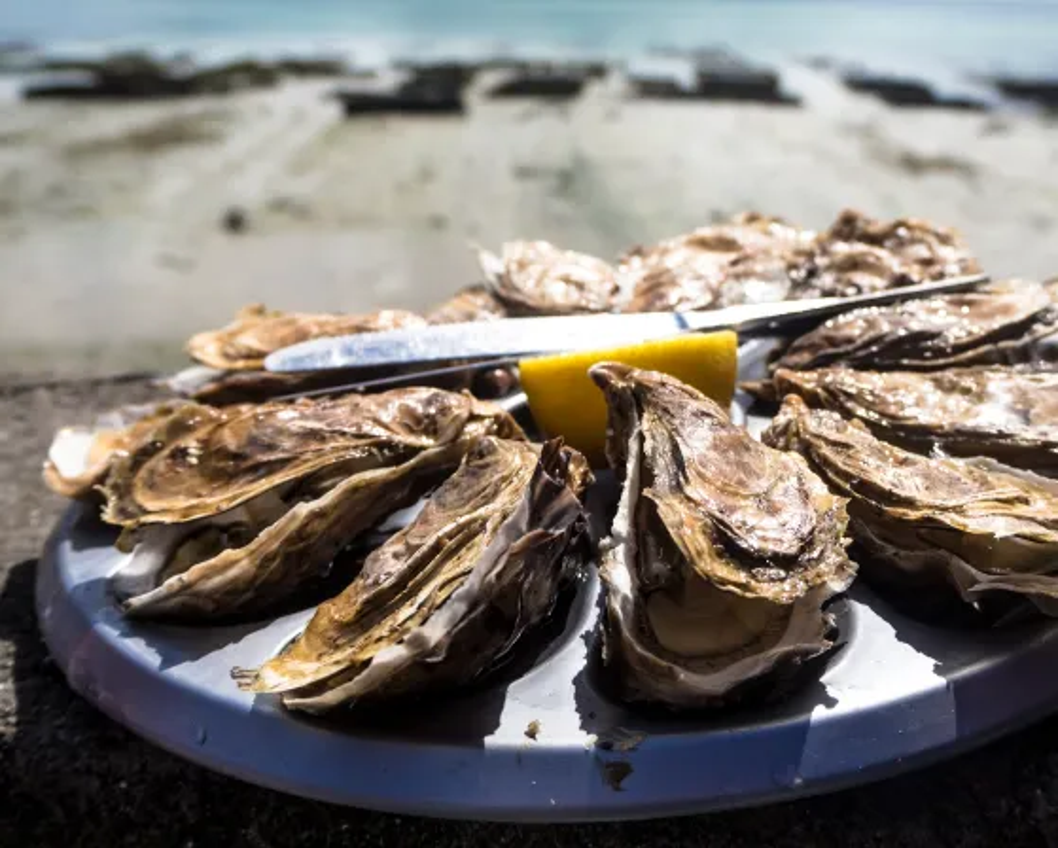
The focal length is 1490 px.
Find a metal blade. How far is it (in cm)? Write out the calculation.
Pixel: (566, 332)
Endpoints: (265, 360), (987, 281)
Apparent size = √((987 - 265)² + (360 - 281)²) = 726 px
Real size ≈ 19.6 cm
Depth = focal length · real size / apparent size = 1490 · 19.6 / 726 = 40.2 cm
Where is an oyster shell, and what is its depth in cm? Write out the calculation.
Pixel: (275, 491)
Endpoints: (116, 574), (494, 407)
Apparent size = √((494 - 116)² + (574 - 407)²) = 413 px
Real size ≈ 10.1 cm
Depth = focal length · real size / apparent size = 1490 · 10.1 / 413 = 36.4 cm
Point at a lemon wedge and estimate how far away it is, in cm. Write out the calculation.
Pixel: (585, 400)
Endpoints: (530, 407), (737, 353)
Apparent size = √((737 - 530)² + (407 - 353)²) = 214 px
Real size ≈ 5.5 cm
Depth = focal length · real size / apparent size = 1490 · 5.5 / 214 = 38.3 cm
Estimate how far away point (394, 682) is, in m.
0.31
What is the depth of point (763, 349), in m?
0.42
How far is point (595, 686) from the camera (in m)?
0.32
